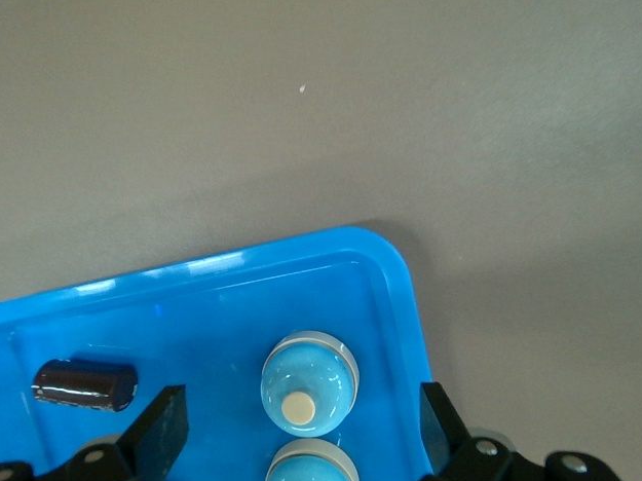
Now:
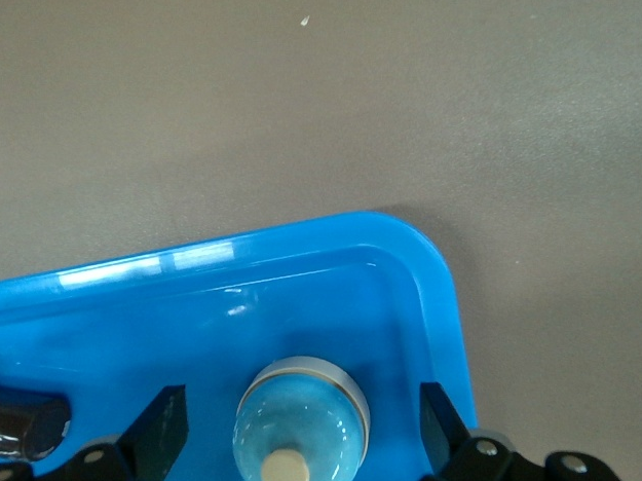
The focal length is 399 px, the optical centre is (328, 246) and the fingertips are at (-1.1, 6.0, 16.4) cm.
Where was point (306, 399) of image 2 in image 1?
[311, 359]
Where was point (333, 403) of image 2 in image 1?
[330, 361]
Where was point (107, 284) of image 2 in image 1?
[151, 285]
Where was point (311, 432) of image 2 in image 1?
[315, 380]
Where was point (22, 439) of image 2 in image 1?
[110, 395]
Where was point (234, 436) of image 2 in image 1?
[261, 387]
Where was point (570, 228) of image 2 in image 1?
[496, 232]
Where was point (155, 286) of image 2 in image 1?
[189, 285]
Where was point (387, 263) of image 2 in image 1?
[365, 262]
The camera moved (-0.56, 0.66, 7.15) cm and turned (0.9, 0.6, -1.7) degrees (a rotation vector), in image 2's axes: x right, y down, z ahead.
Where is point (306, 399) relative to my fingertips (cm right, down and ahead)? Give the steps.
Same point in image 1: (311, 359)
Lens distortion: small
With the camera's turn undone = (311, 359) rotated by (-0.9, -0.6, 1.7) degrees = (303, 365)
Disparity in y = 365 - 399 = -34 px
Pixels from centre = 365 - 246 = 119 px
Depth = (focal length * move down - pixels from centre * move ahead) / disparity = (399 * 0.66 - 119 * 7.15) / (-34) = (263.34 - 850.85) / (-34) = -587.51 / (-34) = 17.3 cm
Right of the camera = (x - centre x) * depth / focal length = (306 - 328) * 17.3 / 399 = -1.0 cm
Down from the camera = (y - centre y) * depth / focal length = (399 - 246) * 17.3 / 399 = 6.6 cm
From the fingertips = (right, down, depth) - fingertips = (-1.0, 6.6, 17.3) - (-1.1, 6.0, 16.4) = (0.1, 0.6, 0.9) cm
Between the fingers? maybe
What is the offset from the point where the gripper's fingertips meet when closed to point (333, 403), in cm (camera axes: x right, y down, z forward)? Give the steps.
Same point in image 1: (330, 361)
Lens distortion: small
With the camera's turn undone = (330, 361) rotated by (-0.9, -0.6, 1.7) degrees = (322, 368)
Disparity in y = 368 - 403 = -35 px
Pixels from centre = 368 - 246 = 122 px
Depth = (focal length * move down - pixels from centre * move ahead) / disparity = (399 * 0.66 - 122 * 7.15) / (-35) = (263.34 - 872.3) / (-35) = -608.96 / (-35) = 17.4 cm
Right of the camera = (x - centre x) * depth / focal length = (333 - 328) * 17.4 / 399 = 0.2 cm
Down from the camera = (y - centre y) * depth / focal length = (403 - 246) * 17.4 / 399 = 6.8 cm
From the fingertips = (right, down, depth) - fingertips = (0.2, 6.8, 17.4) - (-1.1, 6.0, 16.4) = (1.3, 0.8, 1.0) cm
Between the fingers? maybe
